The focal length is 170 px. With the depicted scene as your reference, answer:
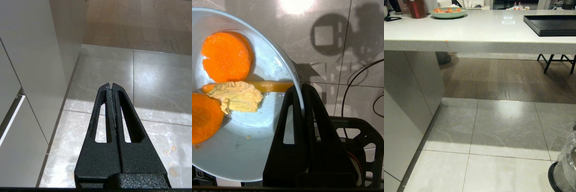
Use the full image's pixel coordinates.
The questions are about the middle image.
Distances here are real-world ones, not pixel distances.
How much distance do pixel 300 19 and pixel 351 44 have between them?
0.213 metres

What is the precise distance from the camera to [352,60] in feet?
2.215

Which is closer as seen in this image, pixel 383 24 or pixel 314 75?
pixel 383 24

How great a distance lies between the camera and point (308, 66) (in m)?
0.717

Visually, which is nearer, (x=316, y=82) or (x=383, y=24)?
(x=383, y=24)

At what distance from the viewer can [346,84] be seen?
72.7 cm

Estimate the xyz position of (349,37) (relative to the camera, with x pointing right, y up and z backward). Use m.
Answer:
(0.227, 0.218, -0.637)

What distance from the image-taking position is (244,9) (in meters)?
0.655

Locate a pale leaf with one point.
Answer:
(236, 96)

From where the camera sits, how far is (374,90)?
720 mm

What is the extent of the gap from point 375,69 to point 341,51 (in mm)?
155

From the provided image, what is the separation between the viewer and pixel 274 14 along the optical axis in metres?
0.645

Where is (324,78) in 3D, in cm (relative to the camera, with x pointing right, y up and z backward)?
(15.4, 7.4, -73.2)

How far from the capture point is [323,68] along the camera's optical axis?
711mm

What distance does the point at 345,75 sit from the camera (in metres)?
0.709

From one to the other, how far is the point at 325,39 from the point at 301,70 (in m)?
0.157

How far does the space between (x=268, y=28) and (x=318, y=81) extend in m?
0.299
